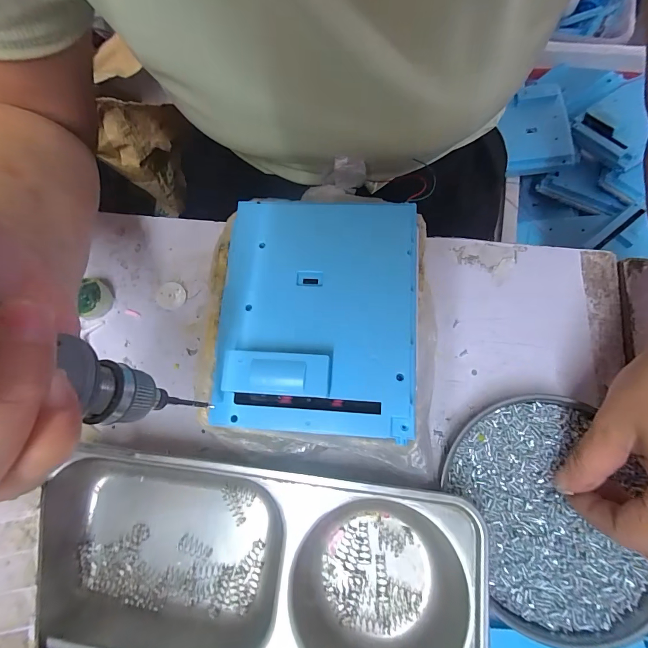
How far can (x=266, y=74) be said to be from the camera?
20.9cm

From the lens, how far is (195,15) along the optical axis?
182 millimetres

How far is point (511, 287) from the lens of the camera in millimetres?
280

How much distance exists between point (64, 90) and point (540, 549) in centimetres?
44.1

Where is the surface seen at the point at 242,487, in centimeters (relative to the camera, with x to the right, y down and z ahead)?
(-5.8, 11.5, 24.8)

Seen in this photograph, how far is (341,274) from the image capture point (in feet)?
0.747

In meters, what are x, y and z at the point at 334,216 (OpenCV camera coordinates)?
(0.007, -0.074, 0.243)

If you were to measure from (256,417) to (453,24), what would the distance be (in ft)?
0.784

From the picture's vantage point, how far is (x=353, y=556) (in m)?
0.231

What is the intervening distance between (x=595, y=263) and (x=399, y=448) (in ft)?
0.722

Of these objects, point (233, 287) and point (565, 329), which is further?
point (565, 329)

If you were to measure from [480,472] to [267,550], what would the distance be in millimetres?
151

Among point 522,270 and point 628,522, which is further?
point 522,270

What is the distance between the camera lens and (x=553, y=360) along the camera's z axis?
264mm

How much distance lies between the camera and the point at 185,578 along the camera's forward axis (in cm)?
23.6

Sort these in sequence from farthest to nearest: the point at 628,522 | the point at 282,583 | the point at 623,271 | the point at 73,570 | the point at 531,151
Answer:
the point at 531,151 → the point at 623,271 → the point at 73,570 → the point at 282,583 → the point at 628,522

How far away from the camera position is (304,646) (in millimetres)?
194

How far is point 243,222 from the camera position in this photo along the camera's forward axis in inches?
9.60

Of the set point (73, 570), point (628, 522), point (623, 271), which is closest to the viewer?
point (628, 522)

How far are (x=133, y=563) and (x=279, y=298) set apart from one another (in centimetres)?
20.6

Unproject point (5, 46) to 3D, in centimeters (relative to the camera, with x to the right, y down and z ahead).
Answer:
(-18.0, -15.7, 19.9)

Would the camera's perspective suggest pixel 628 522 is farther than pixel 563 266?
No

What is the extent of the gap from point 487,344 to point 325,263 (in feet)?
0.463
